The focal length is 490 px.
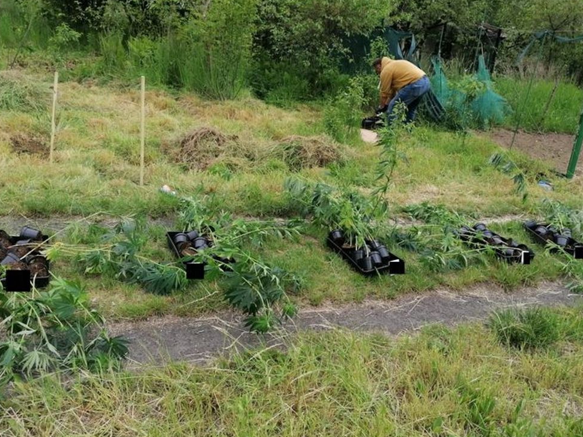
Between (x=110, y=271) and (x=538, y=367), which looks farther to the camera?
(x=110, y=271)

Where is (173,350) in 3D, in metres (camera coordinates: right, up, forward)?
(-0.57, -0.64, 2.43)

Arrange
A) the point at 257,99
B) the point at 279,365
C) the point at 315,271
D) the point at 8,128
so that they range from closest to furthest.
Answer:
the point at 279,365
the point at 315,271
the point at 8,128
the point at 257,99

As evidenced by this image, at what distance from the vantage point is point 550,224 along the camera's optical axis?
4280mm

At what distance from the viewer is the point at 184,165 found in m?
5.29

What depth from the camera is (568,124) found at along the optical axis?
10.2m

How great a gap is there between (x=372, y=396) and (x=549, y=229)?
9.52 ft

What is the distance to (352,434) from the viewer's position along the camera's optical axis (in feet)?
6.29

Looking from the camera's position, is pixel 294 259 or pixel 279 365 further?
pixel 294 259

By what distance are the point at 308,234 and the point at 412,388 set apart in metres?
1.88

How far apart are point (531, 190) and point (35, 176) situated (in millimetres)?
5162

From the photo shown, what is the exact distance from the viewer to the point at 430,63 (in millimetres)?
10127

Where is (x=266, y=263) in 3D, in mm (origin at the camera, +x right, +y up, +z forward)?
(-155, -283, 3122)

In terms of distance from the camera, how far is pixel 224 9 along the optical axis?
323 inches

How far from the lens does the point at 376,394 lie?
213 cm

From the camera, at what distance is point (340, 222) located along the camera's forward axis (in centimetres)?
357

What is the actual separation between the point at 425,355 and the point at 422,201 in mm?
2764

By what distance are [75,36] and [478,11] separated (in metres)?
10.5

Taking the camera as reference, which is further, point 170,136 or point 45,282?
point 170,136

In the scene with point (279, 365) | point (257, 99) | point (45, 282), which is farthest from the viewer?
point (257, 99)

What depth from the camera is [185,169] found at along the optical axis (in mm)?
5271

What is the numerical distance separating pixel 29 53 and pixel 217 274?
9.80 metres

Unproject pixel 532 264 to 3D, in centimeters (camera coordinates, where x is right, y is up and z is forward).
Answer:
(181, -34, 369)
